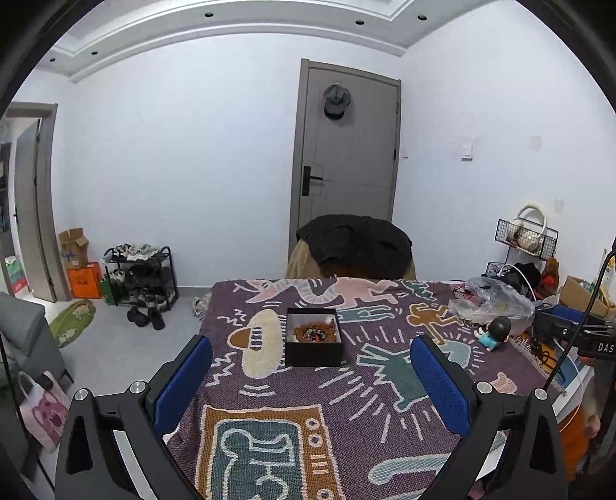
[request] Distance of the blanket-covered counter near (347, 404) from the lens? Roughly is fine. Reply in plain English.
[reply] The depth is 33cm.
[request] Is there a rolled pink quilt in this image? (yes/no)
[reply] no
